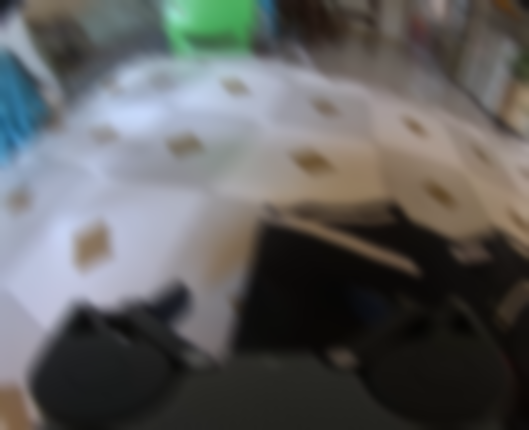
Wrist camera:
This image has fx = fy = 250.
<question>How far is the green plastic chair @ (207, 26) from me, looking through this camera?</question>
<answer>About 493 millimetres.</answer>
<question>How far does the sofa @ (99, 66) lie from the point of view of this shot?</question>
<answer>About 429 millimetres.</answer>
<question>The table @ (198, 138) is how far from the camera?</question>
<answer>About 324 millimetres.</answer>
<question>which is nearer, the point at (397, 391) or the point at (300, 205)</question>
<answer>The point at (397, 391).</answer>
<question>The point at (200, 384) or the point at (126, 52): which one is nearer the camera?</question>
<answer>The point at (200, 384).</answer>
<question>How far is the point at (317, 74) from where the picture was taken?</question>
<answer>About 504 millimetres.</answer>
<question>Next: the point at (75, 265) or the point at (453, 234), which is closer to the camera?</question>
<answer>The point at (75, 265).</answer>
